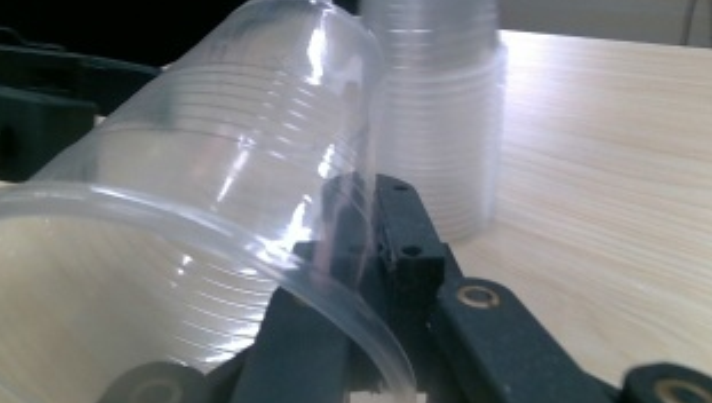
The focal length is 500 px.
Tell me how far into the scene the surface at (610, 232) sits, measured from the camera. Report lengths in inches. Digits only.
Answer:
10.2
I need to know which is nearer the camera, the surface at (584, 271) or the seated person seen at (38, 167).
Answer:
Seated person not visible
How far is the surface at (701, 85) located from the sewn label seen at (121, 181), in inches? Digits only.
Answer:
Sewn label not found
